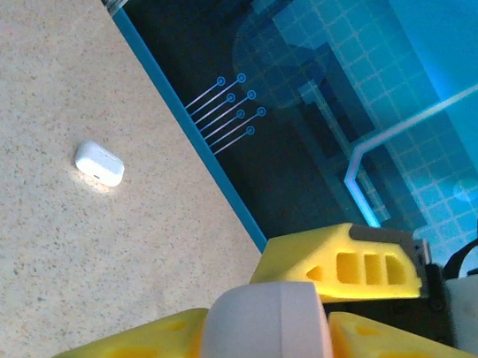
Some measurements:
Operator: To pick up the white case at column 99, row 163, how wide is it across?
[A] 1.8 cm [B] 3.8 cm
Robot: B
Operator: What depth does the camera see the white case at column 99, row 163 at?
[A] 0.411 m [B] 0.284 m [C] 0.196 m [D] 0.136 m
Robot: A
